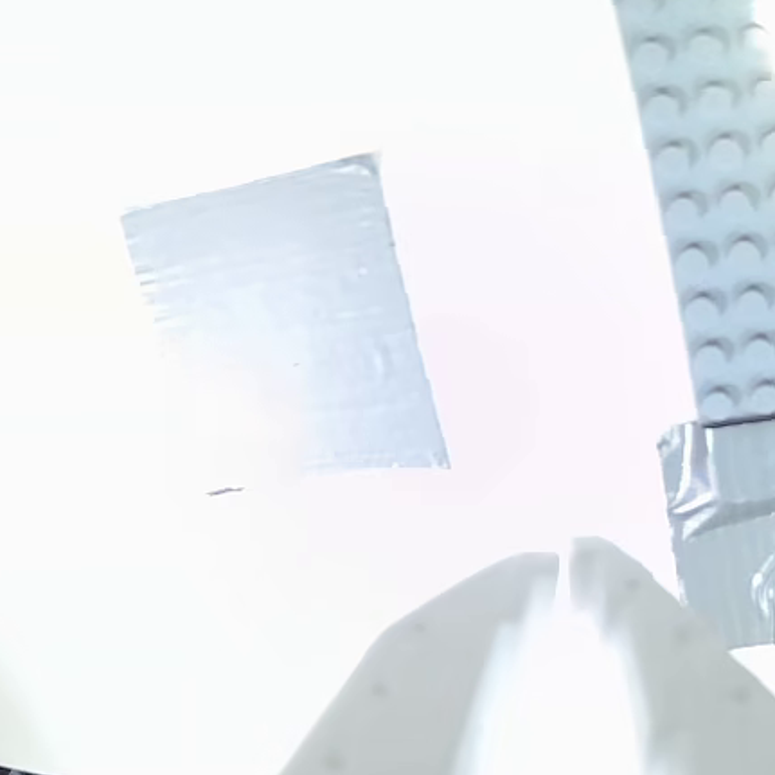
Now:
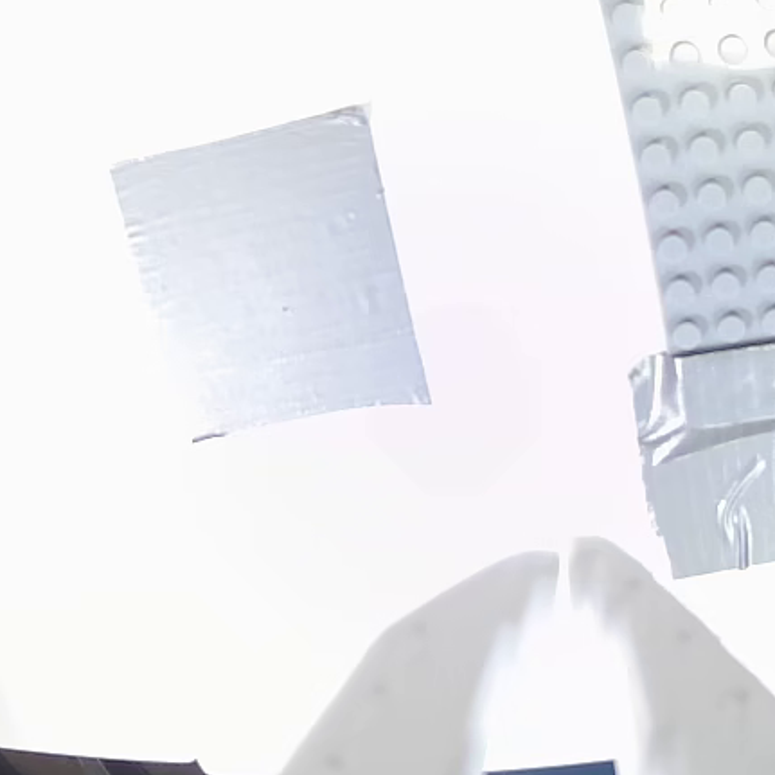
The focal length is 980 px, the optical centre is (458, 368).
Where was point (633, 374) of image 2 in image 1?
[662, 444]
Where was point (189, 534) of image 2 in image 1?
[209, 584]
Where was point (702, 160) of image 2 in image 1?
[734, 217]
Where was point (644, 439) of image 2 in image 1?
[674, 511]
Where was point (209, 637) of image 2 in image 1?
[231, 684]
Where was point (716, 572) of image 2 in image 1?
[751, 647]
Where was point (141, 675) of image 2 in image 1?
[166, 715]
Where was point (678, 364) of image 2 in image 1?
[709, 434]
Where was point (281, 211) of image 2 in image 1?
[291, 263]
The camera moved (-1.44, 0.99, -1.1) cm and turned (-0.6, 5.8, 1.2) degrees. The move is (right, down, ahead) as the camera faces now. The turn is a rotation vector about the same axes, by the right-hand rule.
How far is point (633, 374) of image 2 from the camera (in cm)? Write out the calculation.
Same point in image 1: (662, 444)
Lens distortion: small
With the camera's turn undone = (662, 444) rotated by (0.6, -5.8, -1.2) degrees = (562, 429)
Parallax in x = 562 - 633 = -71 px
Pixels from centre = 562 - 458 = 104 px
Depth = (focal length * move right - pixels from centre * move ahead) / parallax = (980 * (-1.44) - 104 * (-1.1)) / (-71) = (-1411.2 - (-114.4)) / (-71) = -1296.8 / (-71) = 18.3 cm
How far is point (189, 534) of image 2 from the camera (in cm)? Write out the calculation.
Same point in image 1: (209, 584)
Lens distortion: too large to triangulate
Estimated depth ≈ 21.4 cm
